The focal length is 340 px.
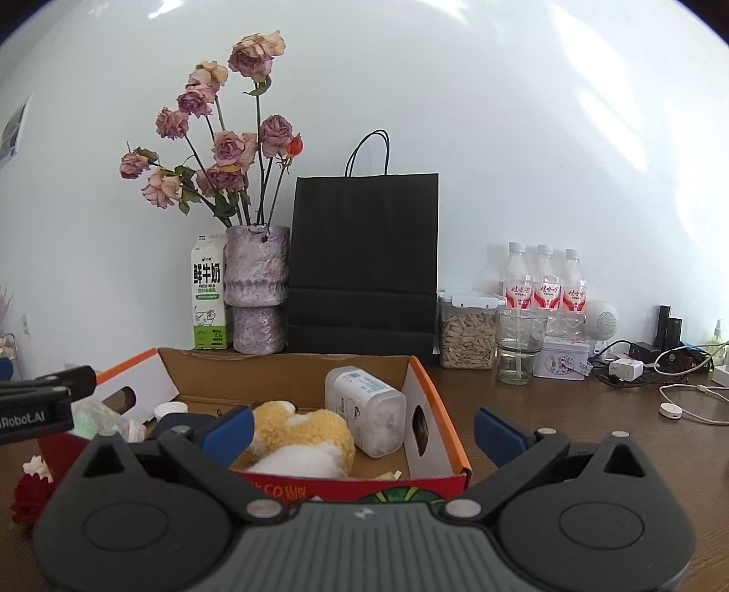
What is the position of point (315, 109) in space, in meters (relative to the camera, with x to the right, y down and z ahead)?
(-0.107, -0.463, 0.604)

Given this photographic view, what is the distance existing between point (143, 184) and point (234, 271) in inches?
18.48

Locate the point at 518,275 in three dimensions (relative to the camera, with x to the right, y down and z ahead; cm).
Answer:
(28.2, -9.9, 57.9)

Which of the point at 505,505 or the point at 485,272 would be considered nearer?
the point at 505,505

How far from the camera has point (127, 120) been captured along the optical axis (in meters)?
0.668

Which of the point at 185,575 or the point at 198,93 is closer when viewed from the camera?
the point at 185,575

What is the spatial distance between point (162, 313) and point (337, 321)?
1.672 ft

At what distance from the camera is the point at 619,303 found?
586 millimetres

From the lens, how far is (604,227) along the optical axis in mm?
563

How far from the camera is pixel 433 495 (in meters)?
0.164

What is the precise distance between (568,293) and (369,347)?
393mm

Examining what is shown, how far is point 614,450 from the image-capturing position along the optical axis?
0.224 feet

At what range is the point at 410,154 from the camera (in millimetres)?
600

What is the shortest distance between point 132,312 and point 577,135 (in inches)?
46.67

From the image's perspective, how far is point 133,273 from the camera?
75.5 centimetres

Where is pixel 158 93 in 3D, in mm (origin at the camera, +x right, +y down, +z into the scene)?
(-578, -659, 639)

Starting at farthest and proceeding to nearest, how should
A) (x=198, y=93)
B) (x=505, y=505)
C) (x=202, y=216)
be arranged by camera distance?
(x=202, y=216), (x=198, y=93), (x=505, y=505)

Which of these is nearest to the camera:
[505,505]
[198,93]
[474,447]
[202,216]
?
[505,505]

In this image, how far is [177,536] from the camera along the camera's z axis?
0.139ft

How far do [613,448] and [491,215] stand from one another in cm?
61.7

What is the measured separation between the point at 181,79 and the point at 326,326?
799 mm

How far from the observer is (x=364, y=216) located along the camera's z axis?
1.791 ft

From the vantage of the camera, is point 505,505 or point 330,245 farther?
point 330,245
